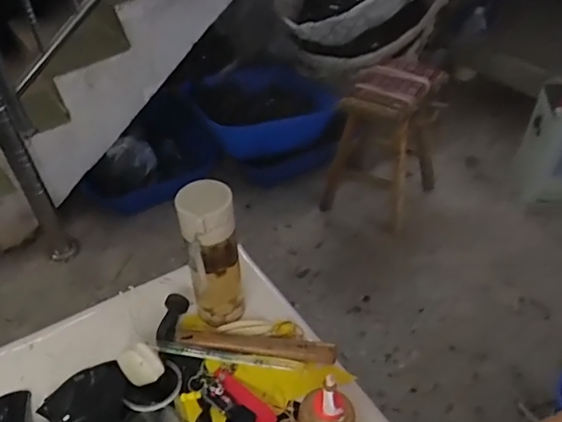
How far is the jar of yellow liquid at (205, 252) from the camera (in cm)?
66.7
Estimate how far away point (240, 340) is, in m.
0.692
